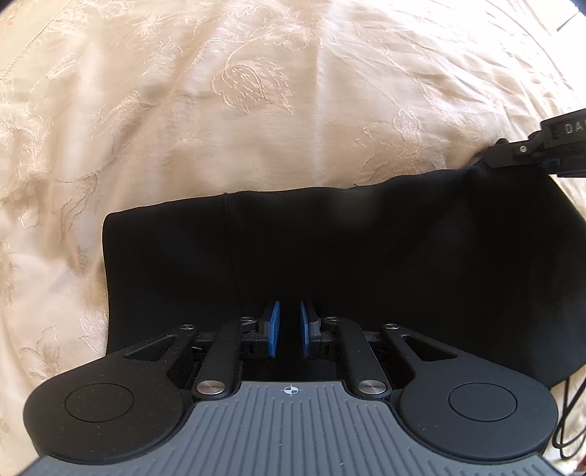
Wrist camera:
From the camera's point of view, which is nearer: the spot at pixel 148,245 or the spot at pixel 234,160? spot at pixel 148,245
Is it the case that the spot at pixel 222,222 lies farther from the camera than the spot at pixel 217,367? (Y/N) Y
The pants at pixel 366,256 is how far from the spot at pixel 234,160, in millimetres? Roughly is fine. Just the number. 99
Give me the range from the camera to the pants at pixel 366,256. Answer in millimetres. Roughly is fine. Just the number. 141
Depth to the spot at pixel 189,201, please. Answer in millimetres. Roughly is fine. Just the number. 142
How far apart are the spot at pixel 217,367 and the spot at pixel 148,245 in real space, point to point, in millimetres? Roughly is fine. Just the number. 94
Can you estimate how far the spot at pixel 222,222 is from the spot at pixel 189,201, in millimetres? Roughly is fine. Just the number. 24
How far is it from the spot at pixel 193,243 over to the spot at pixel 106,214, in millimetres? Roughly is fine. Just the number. 76
